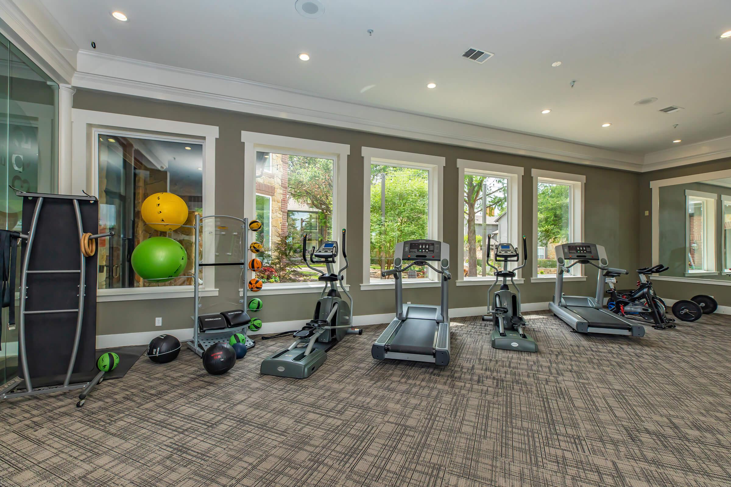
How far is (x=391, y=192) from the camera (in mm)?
5375

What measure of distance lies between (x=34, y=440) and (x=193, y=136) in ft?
11.2

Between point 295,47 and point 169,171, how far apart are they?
223cm

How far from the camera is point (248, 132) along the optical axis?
432cm

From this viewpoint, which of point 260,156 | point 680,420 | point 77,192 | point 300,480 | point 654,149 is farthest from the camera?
point 654,149

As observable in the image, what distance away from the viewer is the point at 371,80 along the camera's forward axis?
410 centimetres

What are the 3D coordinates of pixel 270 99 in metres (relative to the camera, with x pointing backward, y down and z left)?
(-4.33, -1.99, 1.30)

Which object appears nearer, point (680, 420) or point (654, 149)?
point (680, 420)

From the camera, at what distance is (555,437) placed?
208cm

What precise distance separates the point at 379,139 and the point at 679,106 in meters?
4.50

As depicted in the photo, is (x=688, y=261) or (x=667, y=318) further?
(x=688, y=261)

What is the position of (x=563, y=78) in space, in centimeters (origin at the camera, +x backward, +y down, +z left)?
(-400, -209, -251)

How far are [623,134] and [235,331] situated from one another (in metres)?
7.39

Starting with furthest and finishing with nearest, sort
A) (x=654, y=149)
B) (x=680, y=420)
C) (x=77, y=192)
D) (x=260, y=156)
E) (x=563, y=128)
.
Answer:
(x=654, y=149) → (x=563, y=128) → (x=260, y=156) → (x=77, y=192) → (x=680, y=420)

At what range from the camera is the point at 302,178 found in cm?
482

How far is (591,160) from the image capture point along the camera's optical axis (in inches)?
261

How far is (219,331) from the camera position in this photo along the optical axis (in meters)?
3.69

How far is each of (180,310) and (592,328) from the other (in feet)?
18.4

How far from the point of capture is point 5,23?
99.6 inches

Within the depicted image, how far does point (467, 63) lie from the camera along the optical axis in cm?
369

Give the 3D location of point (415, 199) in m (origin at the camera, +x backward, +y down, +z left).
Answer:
(-5.53, -0.77, -0.87)

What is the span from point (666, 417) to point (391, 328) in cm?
250

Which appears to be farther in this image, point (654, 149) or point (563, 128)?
point (654, 149)
